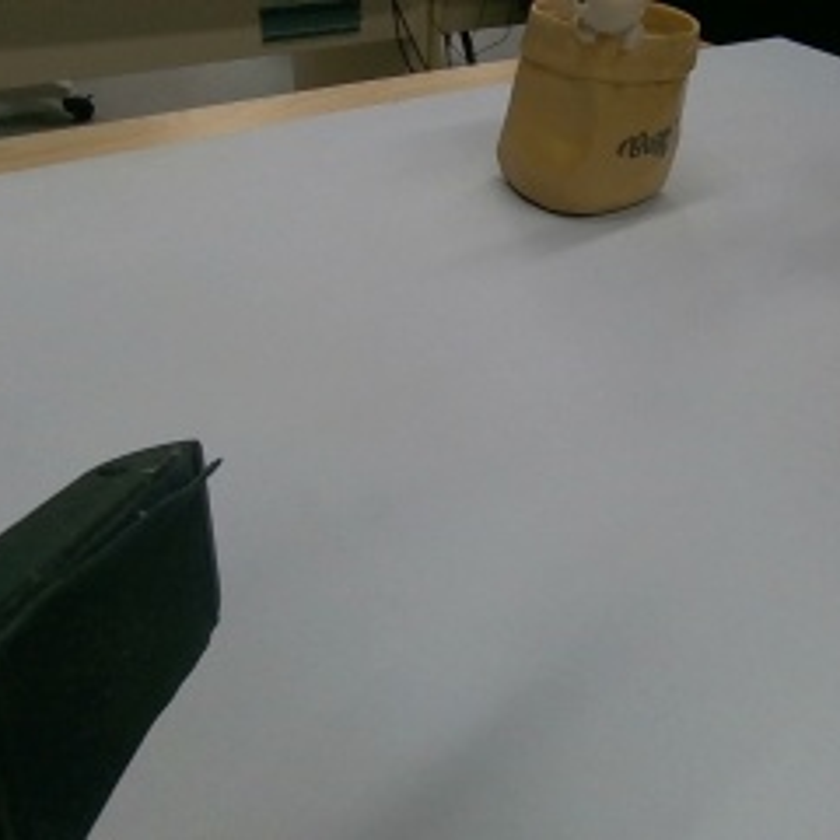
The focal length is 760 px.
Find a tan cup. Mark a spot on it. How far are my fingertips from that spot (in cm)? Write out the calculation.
Where the fingertips would meet: at (566, 470), depth ≈ 11.4 cm
Tan cup: at (589, 131), depth ≈ 32.0 cm
Ahead = object depth - fingertip depth = 32.0 - 11.4 = 20.6 cm
Right of the fingertips ≈ 2.8 cm
Down from the fingertips ≈ -13.0 cm
Straight-line distance = √(ahead² + right² + down²) = √(20.6² + 2.8² + (-13.0)²) = 24.5 cm
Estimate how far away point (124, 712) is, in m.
0.07
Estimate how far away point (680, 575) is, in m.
0.20
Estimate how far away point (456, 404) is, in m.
0.24
